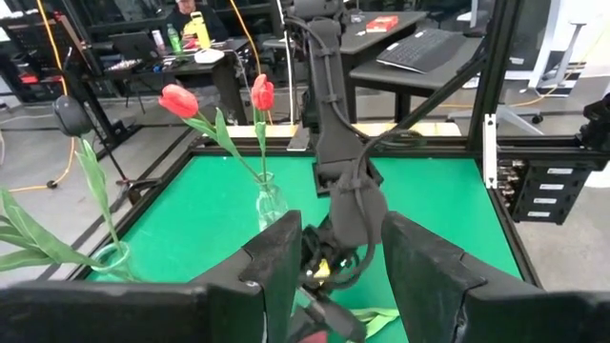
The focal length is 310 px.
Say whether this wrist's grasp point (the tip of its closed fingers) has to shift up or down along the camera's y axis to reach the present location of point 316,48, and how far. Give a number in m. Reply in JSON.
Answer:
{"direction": "up", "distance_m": 0.182}

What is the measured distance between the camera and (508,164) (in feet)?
2.28

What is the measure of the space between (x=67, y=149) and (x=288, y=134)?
3129mm

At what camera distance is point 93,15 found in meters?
3.13

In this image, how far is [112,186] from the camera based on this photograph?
2375 mm

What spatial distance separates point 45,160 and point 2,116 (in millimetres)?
1866

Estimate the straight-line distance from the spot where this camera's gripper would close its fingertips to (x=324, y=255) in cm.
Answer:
26.0

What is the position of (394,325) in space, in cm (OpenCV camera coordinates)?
(11.7, 20.5, 41.7)

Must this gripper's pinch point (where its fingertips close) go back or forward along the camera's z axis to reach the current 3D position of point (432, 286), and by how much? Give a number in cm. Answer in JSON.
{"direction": "back", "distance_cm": 4.2}

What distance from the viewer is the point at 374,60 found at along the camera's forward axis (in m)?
1.11

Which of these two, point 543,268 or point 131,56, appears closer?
point 543,268

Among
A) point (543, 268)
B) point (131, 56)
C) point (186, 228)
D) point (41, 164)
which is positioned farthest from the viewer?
point (41, 164)

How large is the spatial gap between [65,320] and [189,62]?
234.2cm

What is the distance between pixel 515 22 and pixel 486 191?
1.013 feet

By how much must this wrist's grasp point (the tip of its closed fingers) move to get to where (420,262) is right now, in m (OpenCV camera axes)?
(0.017, 0.002, -0.036)

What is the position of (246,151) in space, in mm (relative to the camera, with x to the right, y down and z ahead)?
(-166, -64, 836)

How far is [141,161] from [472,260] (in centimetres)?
296.1

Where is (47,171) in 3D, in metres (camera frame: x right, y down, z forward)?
(-2.293, -0.032, 2.686)

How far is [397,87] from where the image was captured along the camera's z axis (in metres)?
1.00

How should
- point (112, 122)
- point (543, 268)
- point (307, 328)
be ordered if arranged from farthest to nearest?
point (112, 122), point (543, 268), point (307, 328)

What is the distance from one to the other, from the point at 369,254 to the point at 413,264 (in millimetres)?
279

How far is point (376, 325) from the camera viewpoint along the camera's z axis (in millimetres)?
409

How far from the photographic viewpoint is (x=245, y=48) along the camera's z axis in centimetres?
242.4

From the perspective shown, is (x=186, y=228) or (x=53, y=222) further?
(x=53, y=222)

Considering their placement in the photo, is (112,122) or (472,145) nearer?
(472,145)

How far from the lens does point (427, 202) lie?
604 mm

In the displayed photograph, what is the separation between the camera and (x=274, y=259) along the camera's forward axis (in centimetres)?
7.1
